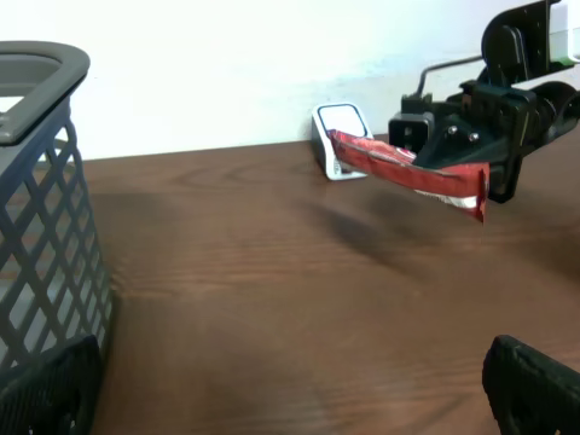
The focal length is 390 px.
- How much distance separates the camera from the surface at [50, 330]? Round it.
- 26 cm.
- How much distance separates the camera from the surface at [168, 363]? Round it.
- 40 cm.
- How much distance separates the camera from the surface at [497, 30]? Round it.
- 36 cm.
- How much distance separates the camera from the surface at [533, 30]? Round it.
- 34 cm.
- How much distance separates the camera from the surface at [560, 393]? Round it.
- 7 cm.
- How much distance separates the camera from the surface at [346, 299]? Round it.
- 47 cm.
